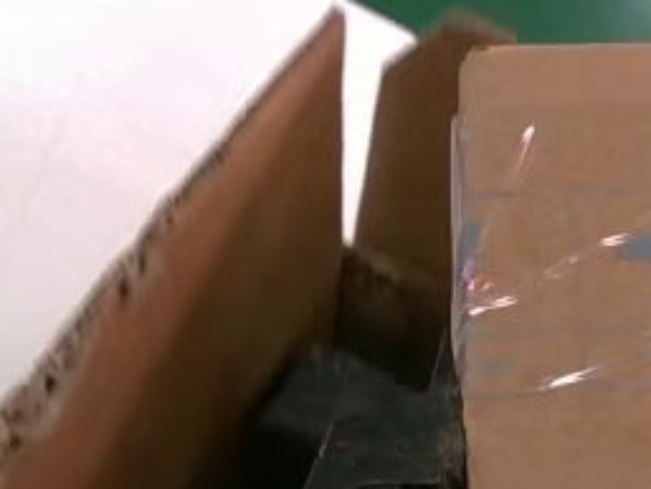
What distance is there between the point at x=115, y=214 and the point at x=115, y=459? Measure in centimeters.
20.9 cm
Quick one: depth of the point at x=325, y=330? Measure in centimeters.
54.1 cm
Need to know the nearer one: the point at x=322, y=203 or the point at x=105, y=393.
the point at x=105, y=393
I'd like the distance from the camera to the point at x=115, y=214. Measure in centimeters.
55.2 cm
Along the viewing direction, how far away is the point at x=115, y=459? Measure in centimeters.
36.2 cm
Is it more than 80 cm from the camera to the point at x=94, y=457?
no
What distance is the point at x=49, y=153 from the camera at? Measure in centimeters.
56.5 cm
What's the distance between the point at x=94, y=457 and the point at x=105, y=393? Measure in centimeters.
2.5 cm
